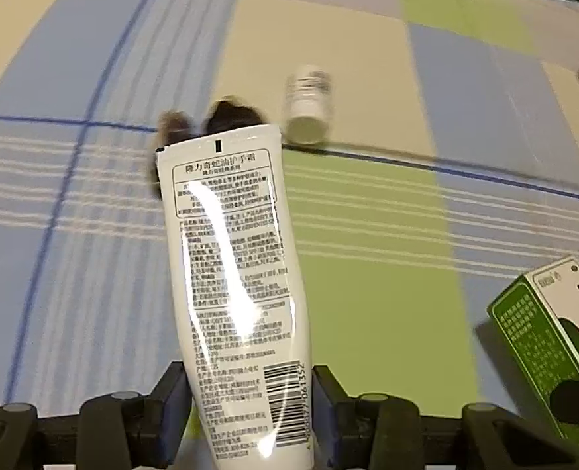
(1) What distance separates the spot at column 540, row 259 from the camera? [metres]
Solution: 0.285 m.
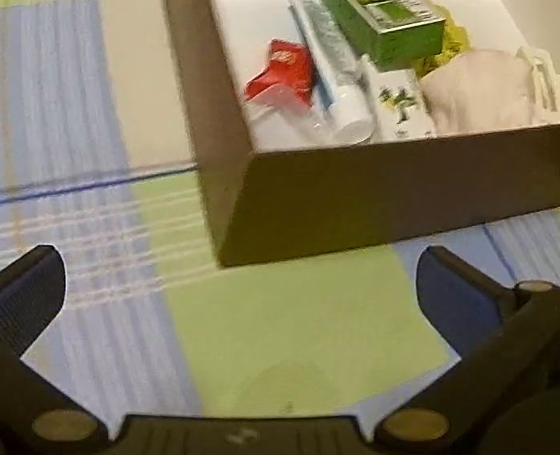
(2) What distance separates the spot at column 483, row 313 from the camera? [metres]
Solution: 0.111 m.
